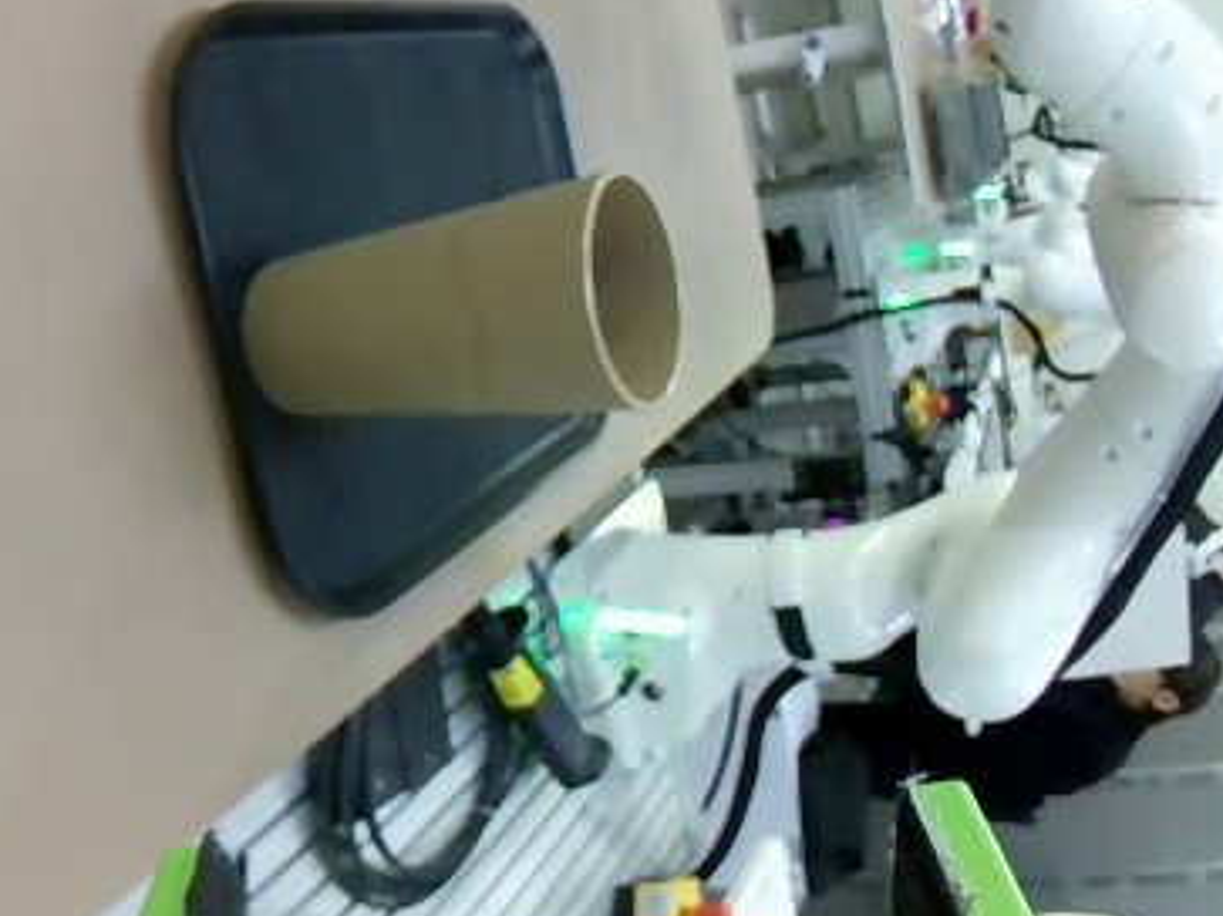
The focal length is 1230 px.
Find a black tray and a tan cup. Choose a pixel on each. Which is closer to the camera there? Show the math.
Black tray: pixel (328, 119), depth ≈ 54.4 cm
Tan cup: pixel (523, 304), depth ≈ 40.6 cm
Comparison: 40.6 < 54.4
Closer: tan cup
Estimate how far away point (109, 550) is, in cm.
41.3
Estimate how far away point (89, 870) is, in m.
0.383
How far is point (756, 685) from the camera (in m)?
1.106
